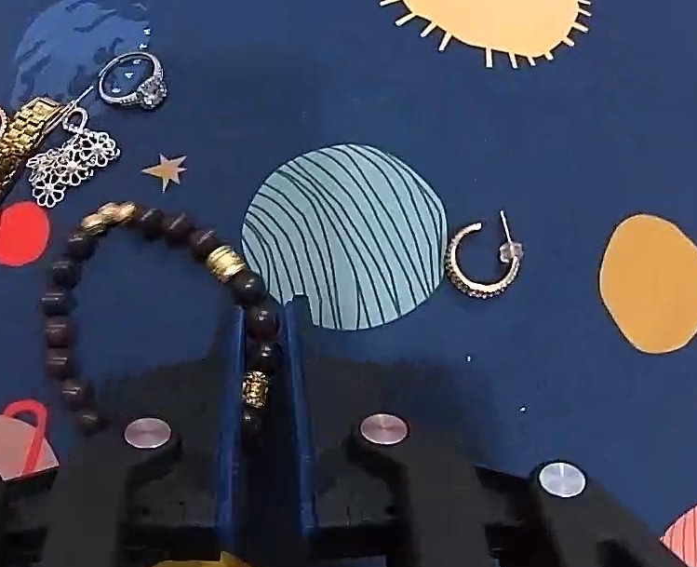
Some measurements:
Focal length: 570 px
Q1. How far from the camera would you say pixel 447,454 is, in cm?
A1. 7.9

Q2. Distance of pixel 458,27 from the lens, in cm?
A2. 15.5

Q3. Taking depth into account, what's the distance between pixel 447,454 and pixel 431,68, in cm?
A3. 10.9

